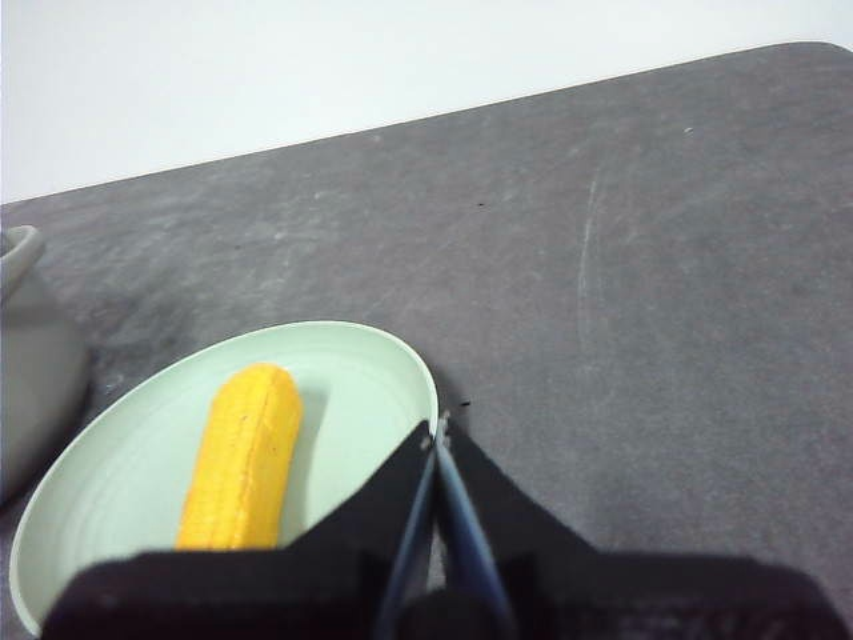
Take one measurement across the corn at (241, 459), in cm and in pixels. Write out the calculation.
True size ≈ 4.2 cm
Endpoints: (198, 450), (289, 469)
Size in the image = √((289 - 198)² + (469 - 450)²) = 93 px
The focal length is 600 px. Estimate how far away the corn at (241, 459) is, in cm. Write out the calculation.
Depth = focal length · true size / size in the image = 600 · 4.2 / 93 = 27.1 cm
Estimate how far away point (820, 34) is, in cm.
67.4
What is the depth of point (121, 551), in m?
0.278
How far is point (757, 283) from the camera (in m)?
0.339
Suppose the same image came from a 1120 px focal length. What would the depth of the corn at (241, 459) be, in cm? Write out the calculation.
Depth = focal length · true size / size in the image = 1120 · 4.2 / 93 = 50.6 cm
